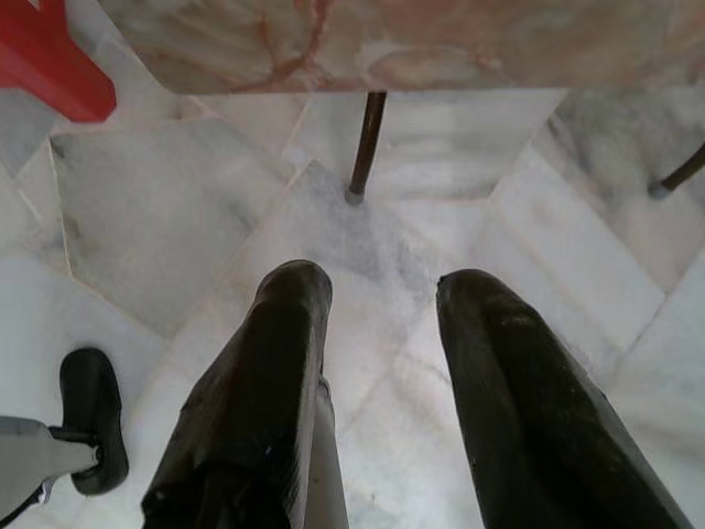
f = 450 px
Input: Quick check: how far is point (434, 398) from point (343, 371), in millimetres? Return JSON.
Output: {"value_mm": 143}
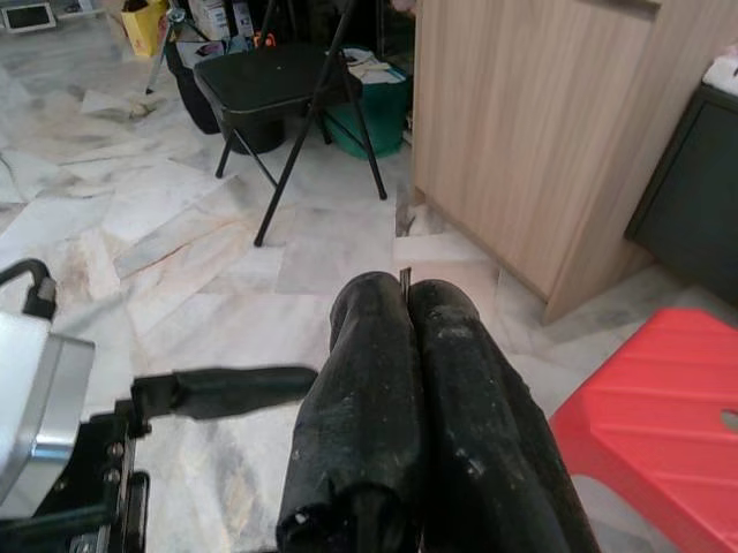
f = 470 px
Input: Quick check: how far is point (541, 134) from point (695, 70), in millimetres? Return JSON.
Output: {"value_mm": 257}
